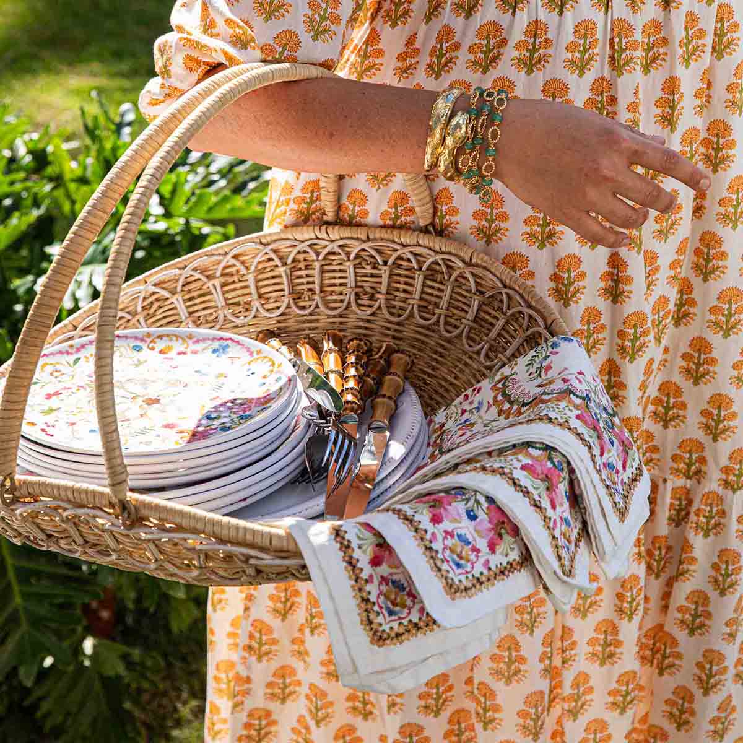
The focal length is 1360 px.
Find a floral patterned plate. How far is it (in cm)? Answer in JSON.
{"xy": [160, 390], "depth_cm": 108.0}
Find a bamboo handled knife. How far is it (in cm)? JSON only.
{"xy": [374, 438], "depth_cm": 104.9}
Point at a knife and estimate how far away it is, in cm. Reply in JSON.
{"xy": [349, 415], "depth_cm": 106.4}
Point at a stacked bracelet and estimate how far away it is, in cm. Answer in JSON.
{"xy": [469, 136], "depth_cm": 99.7}
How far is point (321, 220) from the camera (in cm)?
127.7
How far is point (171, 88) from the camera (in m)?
1.047
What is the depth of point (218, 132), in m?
1.043
